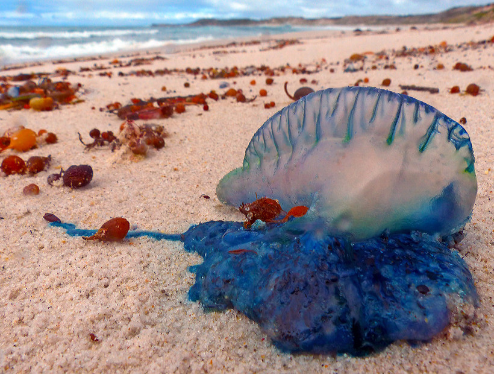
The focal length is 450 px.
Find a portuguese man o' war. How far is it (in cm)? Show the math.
Location: (345, 229)
Endpoints: (191, 298), (472, 160)
Size in the image = √((472 − 191)² + (298 − 160)²) = 313 px
Actual size ≈ 12.5 cm
Depth = focal length × actual size / size in the image = 450 × 12.5 / 313 = 18.0 cm
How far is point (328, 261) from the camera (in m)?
0.17
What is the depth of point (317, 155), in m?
0.19
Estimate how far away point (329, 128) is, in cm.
18.8
